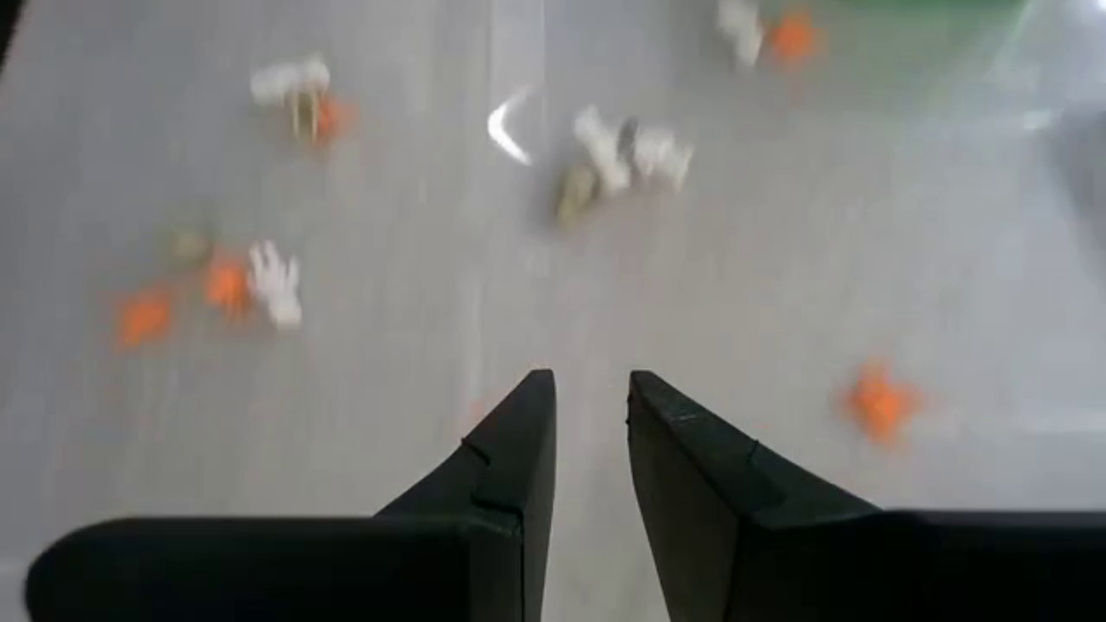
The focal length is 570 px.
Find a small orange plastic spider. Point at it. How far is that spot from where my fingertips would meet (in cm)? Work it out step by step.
Where the fingertips would meet: pixel (604, 403), depth ≈ 10.9 cm
Small orange plastic spider: pixel (228, 273), depth ≈ 23.0 cm
Forward = object depth − fingertip depth = 23.0 − 10.9 = 12.1 cm
Right of the fingertips ≈ -14.2 cm
Down from the fingertips ≈ -3.2 cm
Straight-line distance = √(forward² + right² + down²) = √(12.1² + (-14.2)² + (-3.2)²) = 18.9 cm
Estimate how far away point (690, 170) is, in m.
0.24
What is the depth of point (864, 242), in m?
0.22
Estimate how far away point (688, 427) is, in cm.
8.1
